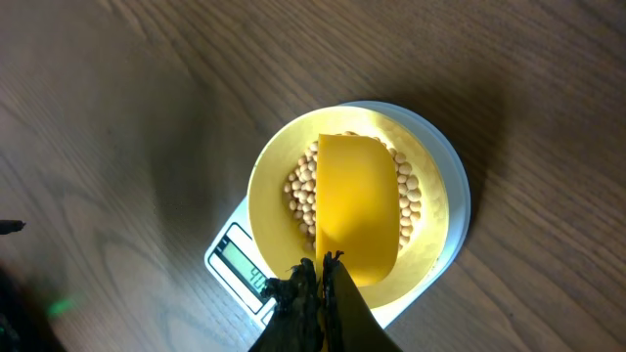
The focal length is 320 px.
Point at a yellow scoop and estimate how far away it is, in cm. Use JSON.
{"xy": [357, 182], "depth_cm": 11.6}
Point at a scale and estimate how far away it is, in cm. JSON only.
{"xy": [236, 264], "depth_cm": 28.1}
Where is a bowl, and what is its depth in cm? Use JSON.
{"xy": [279, 239], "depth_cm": 21.3}
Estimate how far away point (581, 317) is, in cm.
21.5
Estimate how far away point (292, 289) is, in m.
0.081
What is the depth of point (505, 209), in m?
0.228
